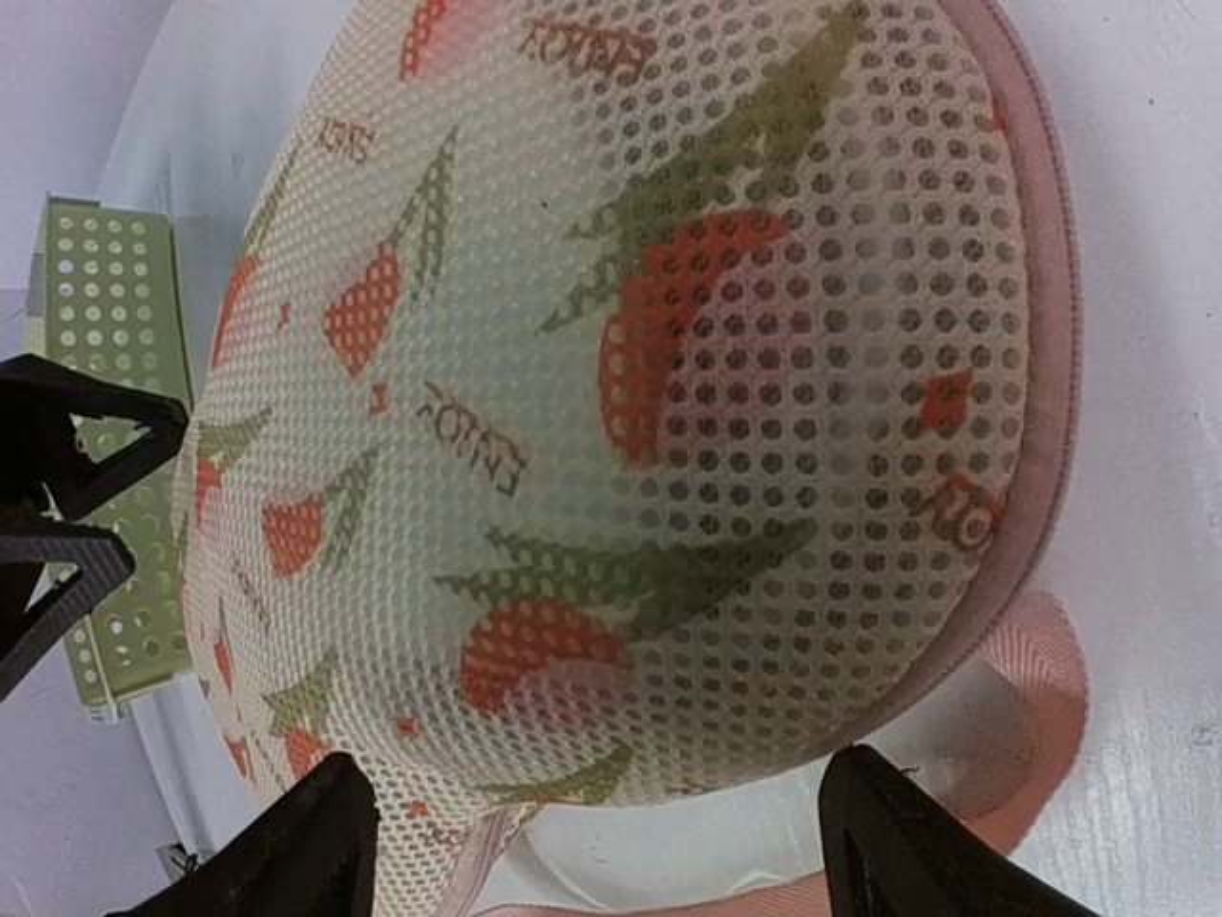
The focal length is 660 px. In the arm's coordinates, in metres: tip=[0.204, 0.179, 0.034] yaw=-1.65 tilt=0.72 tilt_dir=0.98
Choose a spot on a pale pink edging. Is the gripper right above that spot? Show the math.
Pale pink edging: pixel (1045, 383)
Spot straight below the gripper: (601, 788)
Offset right in the picture ≈ 0.055 m
Offset up in the picture ≈ 0.064 m
Picture right, in the arm's axes = (cos(yaw), sin(yaw)) = (cos(-1.65), sin(-1.65)) = (-0.079, -0.997)
Picture up, in the arm's axes = (-sin(yaw), cos(yaw)) = (0.997, -0.079)
Move = offset right × picture right + offset up × picture up = 0.055 × (-0.079, -0.997) + 0.064 × (0.997, -0.079) = (0.059, -0.060) m
Goal = tip + move = (0.204, 0.179) + (0.059, -0.060) = (0.263, 0.119) m
Length of the move = √(0.059² + (-0.060)²) = 0.084 m
Lined up (within 0.02 m)? 0.084 ≥ 0.02, so no
